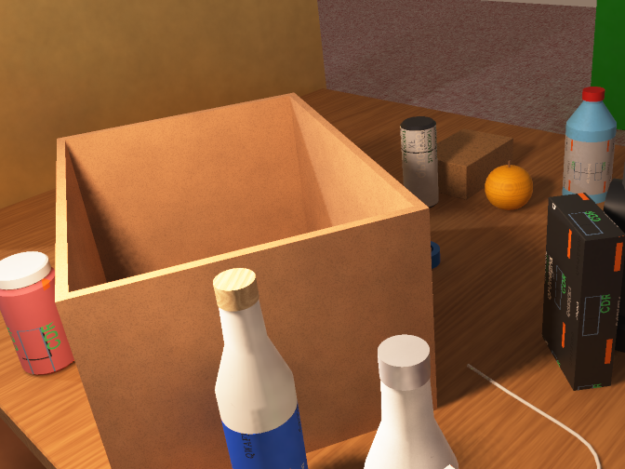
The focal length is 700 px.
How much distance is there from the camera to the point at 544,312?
2.447ft

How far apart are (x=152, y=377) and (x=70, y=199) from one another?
9.78 inches

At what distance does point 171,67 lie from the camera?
141.8cm

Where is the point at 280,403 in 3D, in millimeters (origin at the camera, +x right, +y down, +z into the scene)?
(-24, 124, 520)

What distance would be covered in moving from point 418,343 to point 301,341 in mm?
209

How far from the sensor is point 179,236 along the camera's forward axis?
0.953 meters

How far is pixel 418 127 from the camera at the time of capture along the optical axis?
101.2cm

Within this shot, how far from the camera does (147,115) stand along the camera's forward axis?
1.411 meters

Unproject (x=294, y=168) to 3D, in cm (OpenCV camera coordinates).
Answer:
(-2.5, -9.0, 96.3)

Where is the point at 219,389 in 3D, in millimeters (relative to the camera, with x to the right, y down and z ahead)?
(-68, 115, 524)

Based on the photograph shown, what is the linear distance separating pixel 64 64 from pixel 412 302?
2.995ft

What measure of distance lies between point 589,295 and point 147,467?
41.9 centimetres

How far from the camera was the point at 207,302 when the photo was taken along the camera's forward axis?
0.557 metres

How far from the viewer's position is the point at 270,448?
531 mm

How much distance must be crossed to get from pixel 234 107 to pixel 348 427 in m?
0.441

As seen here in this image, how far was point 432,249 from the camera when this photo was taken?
0.937m

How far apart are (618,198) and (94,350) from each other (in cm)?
49.6

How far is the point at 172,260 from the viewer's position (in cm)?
96.4
